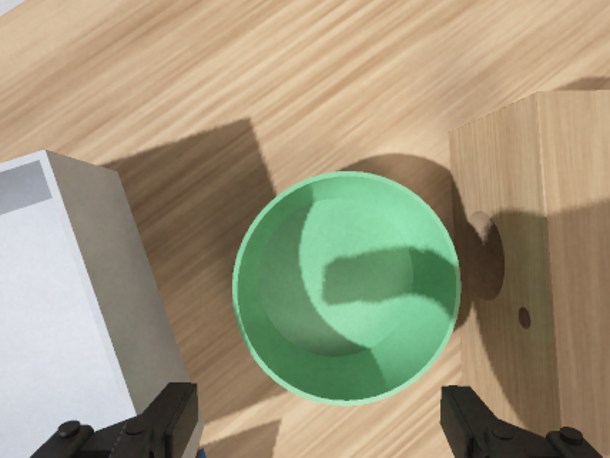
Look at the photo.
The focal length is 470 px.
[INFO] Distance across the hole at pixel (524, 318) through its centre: 0.7 centimetres
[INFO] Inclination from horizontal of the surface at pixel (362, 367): 68°
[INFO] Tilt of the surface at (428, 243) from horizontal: 76°
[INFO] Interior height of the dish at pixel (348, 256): 2.9 centimetres
